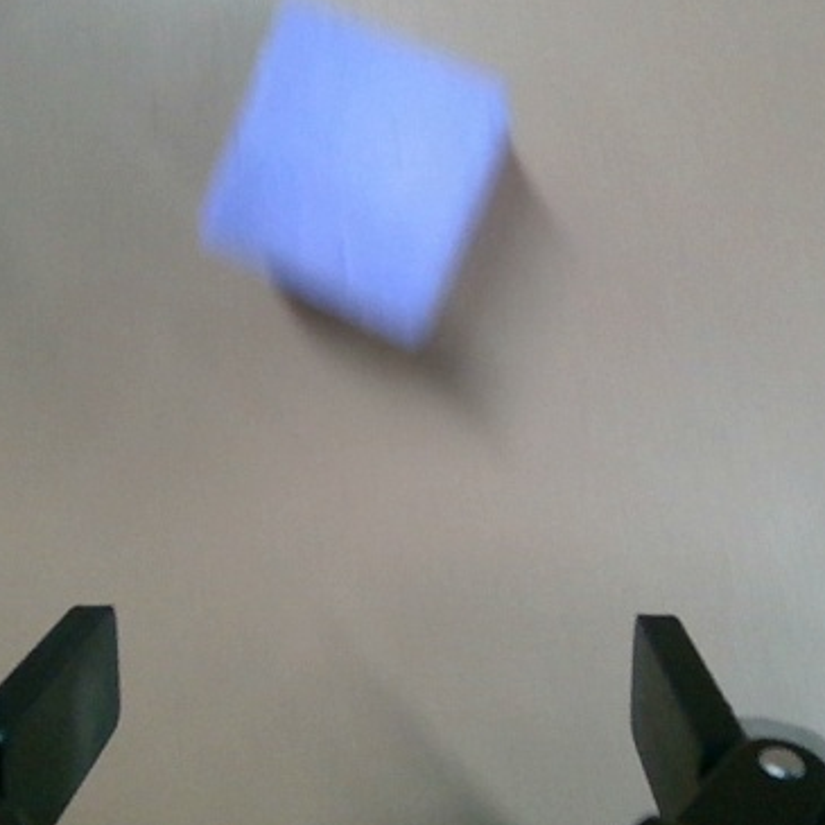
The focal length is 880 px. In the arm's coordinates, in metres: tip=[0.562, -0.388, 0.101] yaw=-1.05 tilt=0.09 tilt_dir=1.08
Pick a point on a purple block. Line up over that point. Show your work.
Purple block: at (362, 159)
Going straight down, the gripper lands at: (417, 523)
Error right in the image ≈ -0.008 m
Error up in the image ≈ 0.101 m
Image right, in the arm's axes = (cos(yaw), sin(yaw)) = (cos(-1.05), sin(-1.05)) = (0.498, -0.867)
Image up, in the arm's axes = (-sin(yaw), cos(yaw)) = (0.867, 0.498)
Move = error right × image right + error up × image up = -0.008 × (0.498, -0.867) + 0.101 × (0.867, 0.498) = (0.084, 0.057) m
New position = tip + move = (0.562, -0.388) + (0.084, 0.057) = (0.646, -0.331) m
Length of the move = √(0.084² + 0.057²) = 0.102 m
Lined up before moving (within 0.02 m)? 0.102 ≥ 0.02, so no
